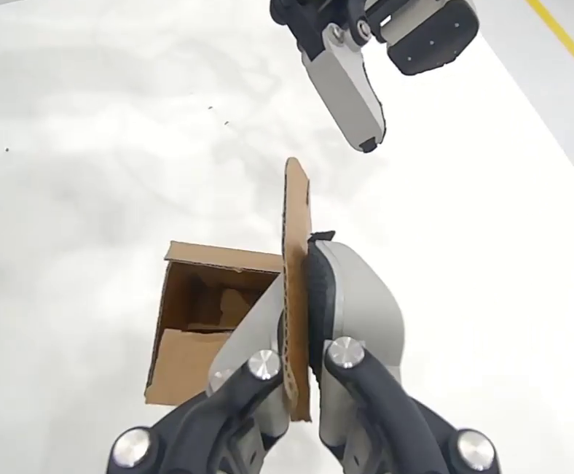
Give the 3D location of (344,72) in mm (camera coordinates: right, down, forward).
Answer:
(24, -74, 163)

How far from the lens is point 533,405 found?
25.1 centimetres

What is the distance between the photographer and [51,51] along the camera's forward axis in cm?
36.6

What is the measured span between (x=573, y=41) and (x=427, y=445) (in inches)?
92.02

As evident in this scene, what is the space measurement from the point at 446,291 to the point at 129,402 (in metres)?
0.26

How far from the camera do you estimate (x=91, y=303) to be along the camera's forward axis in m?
0.27

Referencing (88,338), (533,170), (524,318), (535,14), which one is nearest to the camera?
(88,338)

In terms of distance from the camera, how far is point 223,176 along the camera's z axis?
1.043 ft

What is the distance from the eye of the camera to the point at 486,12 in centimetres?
164.4

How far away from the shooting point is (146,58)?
0.37 meters

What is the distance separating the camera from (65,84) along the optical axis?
0.35 metres

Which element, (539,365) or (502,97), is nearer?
(539,365)

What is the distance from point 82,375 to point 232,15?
385 millimetres

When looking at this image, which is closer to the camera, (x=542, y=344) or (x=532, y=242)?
(x=542, y=344)

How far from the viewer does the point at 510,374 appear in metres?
0.26

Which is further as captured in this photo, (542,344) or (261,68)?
(261,68)

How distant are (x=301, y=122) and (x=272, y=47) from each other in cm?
10.5

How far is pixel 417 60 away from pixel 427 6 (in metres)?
0.04

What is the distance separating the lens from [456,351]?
10.45 inches

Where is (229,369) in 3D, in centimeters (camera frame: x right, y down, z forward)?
(-1.5, 3.3, 8.5)

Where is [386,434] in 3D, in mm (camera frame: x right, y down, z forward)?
(19, 39, 64)

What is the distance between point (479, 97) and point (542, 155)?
0.308ft

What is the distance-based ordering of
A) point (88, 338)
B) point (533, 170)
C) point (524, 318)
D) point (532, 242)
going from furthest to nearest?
point (533, 170) > point (532, 242) > point (524, 318) > point (88, 338)
